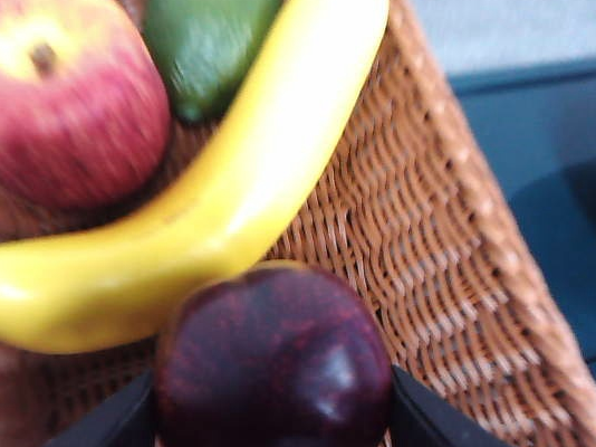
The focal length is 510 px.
Operator: How big is the gap between the gripper tips and the apple seen at (56, 93)?
[1] 155 mm
[2] 223 mm
[3] 108 mm
Robot: [3] 108 mm
Operator: my fingertips and the banana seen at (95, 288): how far apart?
[1] 42 mm
[2] 17 mm
[3] 26 mm
[4] 66 mm
Robot: [4] 66 mm
Operator: The gripper should point straight at the green fruit seen at (202, 36). How far must it move in each in-plane direction?
[1] left 28 mm, then down 83 mm
[2] left 28 mm, then up 83 mm
[3] right 28 mm, then up 83 mm
[4] right 28 mm, then down 83 mm
Robot: [2] left 28 mm, then up 83 mm
